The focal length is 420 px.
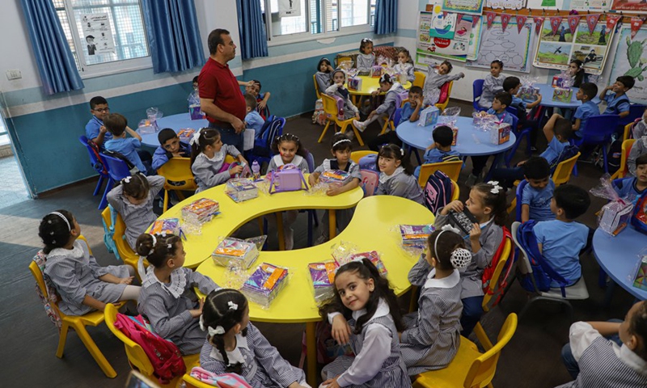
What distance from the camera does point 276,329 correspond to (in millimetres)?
3252

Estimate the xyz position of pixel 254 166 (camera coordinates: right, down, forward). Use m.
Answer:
(-0.62, -0.25, 3.73)

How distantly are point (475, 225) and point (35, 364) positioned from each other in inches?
127

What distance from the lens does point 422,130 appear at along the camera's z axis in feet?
16.2

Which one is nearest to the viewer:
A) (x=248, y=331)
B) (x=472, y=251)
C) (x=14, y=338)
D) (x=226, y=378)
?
(x=226, y=378)

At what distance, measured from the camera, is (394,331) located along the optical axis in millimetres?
2090

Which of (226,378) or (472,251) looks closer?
(226,378)

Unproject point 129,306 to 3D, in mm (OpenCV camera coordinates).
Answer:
(-1597, 930, 3449)

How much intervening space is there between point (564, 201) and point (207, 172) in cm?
288

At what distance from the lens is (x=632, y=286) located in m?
2.42

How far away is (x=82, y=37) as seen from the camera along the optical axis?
547 centimetres

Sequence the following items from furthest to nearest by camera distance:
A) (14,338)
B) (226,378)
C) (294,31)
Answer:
(294,31) > (14,338) > (226,378)

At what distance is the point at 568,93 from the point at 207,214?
5354mm

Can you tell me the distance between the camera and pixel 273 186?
11.4ft

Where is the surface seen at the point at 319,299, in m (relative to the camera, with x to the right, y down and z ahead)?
(-0.02, 0.58, 2.31)

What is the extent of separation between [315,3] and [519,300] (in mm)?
6685

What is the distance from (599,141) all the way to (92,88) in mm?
6570

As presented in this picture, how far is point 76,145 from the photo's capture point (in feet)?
18.2

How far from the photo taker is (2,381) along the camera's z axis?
2881 millimetres

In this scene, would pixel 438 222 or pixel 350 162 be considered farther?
pixel 350 162

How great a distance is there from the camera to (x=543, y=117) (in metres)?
6.82

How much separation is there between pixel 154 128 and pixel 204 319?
12.1ft

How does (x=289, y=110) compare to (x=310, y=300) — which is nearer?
(x=310, y=300)
